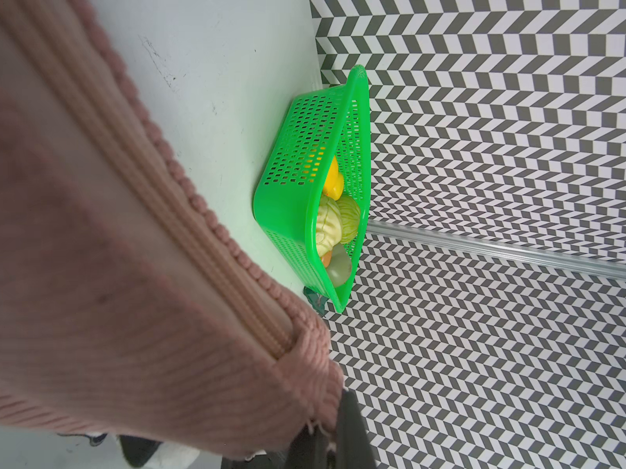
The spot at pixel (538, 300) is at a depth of 71.1 cm.
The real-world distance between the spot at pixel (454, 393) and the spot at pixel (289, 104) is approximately 72.2 cm.
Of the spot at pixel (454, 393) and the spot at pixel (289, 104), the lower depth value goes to the spot at pixel (289, 104).
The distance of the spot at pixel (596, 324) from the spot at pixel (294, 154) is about 86.1 cm.
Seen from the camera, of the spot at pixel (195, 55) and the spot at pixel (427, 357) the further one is the spot at pixel (427, 357).
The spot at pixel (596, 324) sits 66.3 cm from the camera.
